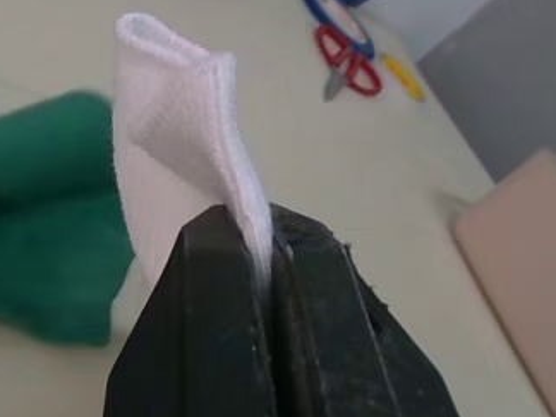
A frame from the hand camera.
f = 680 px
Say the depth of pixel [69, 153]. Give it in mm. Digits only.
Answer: 194
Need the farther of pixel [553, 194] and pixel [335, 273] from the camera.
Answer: pixel [553, 194]
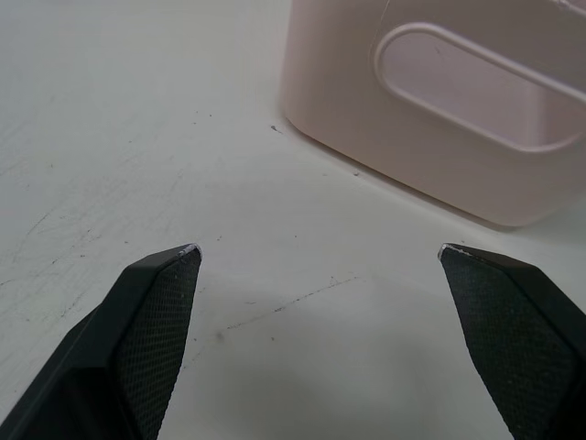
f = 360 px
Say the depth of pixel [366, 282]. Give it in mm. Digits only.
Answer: 144
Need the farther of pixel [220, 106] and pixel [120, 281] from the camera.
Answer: pixel [220, 106]
